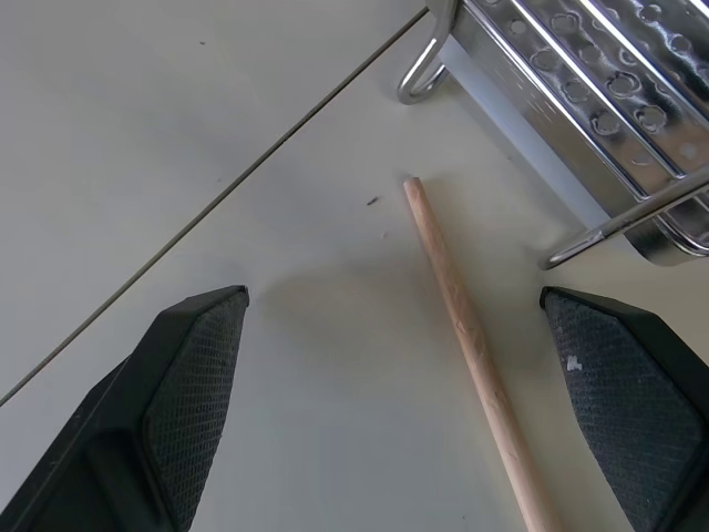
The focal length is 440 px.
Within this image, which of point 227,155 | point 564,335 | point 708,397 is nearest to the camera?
point 708,397

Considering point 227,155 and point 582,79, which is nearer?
point 582,79

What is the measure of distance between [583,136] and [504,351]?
0.165ft

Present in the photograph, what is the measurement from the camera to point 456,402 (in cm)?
10.0

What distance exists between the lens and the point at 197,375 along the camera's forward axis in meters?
0.07

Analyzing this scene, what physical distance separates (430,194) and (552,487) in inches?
2.90

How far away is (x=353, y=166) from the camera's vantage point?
0.12 metres

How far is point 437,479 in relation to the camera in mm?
97

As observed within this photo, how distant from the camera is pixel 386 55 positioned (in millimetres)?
125

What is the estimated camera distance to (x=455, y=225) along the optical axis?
0.365ft

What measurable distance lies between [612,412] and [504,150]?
7.0 centimetres

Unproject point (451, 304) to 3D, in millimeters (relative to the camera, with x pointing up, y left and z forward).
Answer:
(-9, -23, 105)

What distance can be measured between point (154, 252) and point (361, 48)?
0.08m

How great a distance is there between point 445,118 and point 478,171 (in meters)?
0.02

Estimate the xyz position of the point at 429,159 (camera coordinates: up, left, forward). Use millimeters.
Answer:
(29, -20, 117)

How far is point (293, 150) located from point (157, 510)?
0.296 ft

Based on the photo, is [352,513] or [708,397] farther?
[352,513]

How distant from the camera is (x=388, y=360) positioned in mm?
103

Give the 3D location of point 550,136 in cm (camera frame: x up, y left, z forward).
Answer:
(2.8, -4.2, 9.4)

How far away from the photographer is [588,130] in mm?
88

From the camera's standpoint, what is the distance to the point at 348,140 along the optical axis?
120 mm

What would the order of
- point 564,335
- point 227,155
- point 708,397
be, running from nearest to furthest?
point 708,397
point 564,335
point 227,155

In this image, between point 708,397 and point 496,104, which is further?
point 496,104
